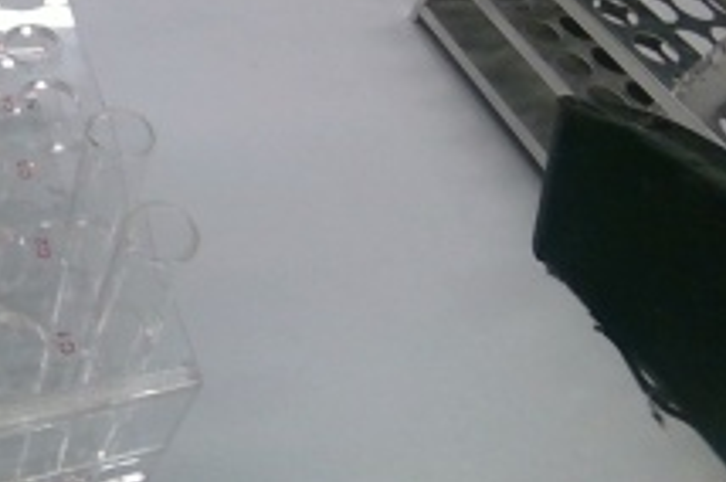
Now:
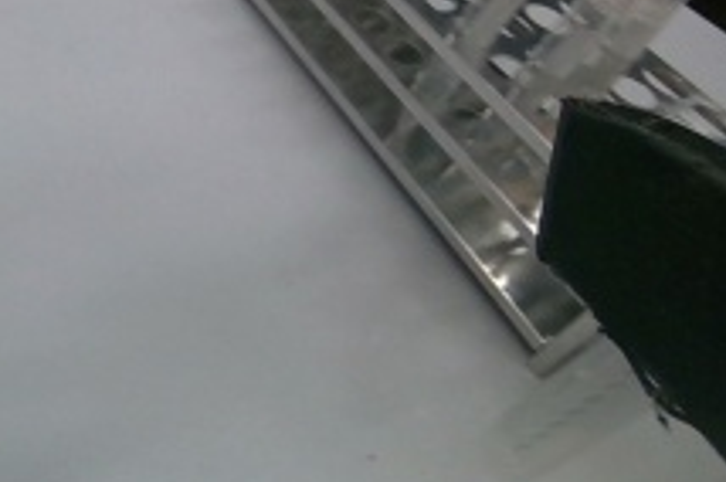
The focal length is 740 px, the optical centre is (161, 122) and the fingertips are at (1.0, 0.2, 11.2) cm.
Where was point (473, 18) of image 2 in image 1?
[702, 73]
